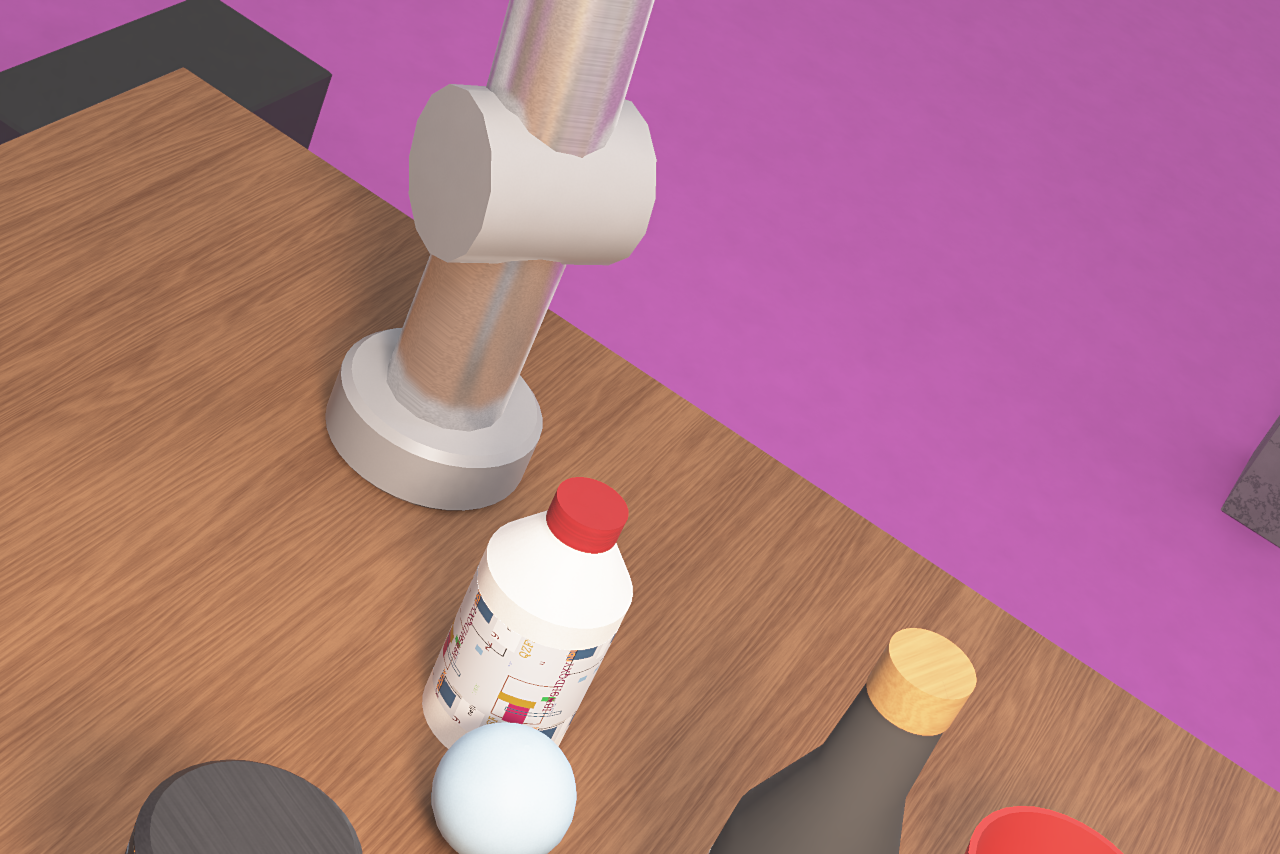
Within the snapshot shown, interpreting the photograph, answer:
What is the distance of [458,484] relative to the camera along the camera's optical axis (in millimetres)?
998

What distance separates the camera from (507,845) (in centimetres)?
82.6

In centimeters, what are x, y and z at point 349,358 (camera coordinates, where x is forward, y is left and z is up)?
(101.8, 13.6, 3.2)

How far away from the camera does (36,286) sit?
1.028m

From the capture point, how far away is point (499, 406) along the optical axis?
1.008m

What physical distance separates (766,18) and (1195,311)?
2.929 ft

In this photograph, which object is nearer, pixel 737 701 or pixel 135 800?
pixel 135 800

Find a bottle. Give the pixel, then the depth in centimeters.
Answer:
(535, 618), 84.7 centimeters

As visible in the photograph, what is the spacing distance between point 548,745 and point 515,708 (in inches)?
1.47

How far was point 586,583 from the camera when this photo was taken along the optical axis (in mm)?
849

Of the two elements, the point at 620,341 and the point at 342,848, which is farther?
the point at 620,341

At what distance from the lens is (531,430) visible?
1024 mm

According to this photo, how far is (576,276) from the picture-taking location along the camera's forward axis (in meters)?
2.920

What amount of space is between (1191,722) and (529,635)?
196.7 centimetres

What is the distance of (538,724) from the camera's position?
884mm

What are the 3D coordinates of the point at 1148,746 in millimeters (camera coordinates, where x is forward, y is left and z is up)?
(1070, -251, -158)

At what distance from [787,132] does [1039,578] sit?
993 mm

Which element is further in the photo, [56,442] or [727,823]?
[56,442]
